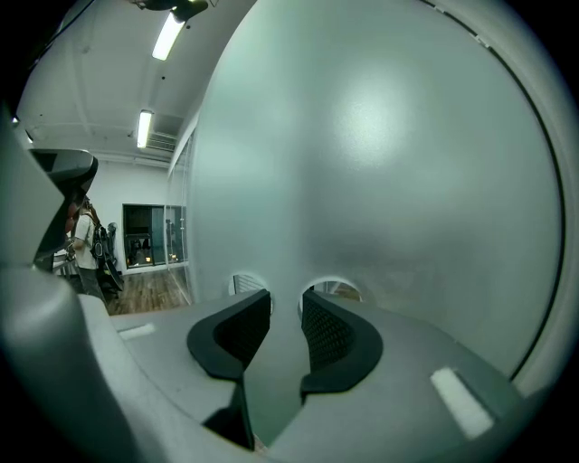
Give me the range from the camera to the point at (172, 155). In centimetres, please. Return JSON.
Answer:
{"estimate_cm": 266.9}
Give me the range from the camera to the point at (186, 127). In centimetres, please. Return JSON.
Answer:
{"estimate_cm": 175.9}
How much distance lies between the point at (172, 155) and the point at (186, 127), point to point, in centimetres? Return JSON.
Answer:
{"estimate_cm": 153.4}
